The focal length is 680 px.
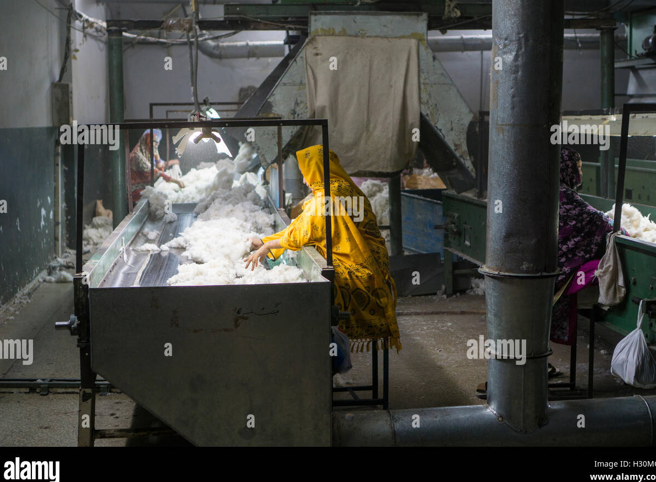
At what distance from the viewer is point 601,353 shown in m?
5.49

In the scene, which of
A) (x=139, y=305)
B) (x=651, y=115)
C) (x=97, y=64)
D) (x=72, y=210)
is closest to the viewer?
(x=139, y=305)

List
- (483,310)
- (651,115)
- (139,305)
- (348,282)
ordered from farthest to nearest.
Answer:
(483,310) > (651,115) > (348,282) > (139,305)

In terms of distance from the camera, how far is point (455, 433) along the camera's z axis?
11.3 feet

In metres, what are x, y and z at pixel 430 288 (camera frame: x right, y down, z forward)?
(1.12, 0.52, 7.46)

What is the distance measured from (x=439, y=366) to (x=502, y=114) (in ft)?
8.42

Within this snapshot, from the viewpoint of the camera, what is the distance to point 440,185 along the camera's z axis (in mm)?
11169

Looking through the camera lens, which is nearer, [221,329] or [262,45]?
[221,329]

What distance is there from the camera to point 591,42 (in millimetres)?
12477

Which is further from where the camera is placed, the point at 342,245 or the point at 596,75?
the point at 596,75

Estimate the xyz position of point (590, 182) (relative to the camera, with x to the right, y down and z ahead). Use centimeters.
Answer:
(333, -74, 863)

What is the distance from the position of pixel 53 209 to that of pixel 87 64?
2.67m

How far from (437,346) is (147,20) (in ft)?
14.8

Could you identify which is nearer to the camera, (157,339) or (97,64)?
(157,339)

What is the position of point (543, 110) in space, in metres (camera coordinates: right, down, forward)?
(1.01, -0.61, 3.19)

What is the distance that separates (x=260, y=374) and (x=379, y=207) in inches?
251

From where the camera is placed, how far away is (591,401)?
356 cm

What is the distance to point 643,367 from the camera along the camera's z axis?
12.5 ft

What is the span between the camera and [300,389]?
3180 mm

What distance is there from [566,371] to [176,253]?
9.84ft

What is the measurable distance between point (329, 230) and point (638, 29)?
7267mm

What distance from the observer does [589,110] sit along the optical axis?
5.00 m

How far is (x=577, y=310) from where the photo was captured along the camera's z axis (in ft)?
14.9
